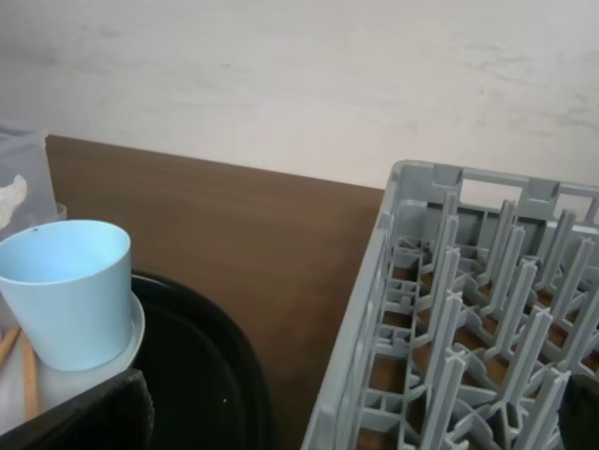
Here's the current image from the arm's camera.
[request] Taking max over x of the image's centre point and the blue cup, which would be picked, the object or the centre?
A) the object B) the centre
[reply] B) the centre
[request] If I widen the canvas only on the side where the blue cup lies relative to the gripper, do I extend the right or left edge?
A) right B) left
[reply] B) left
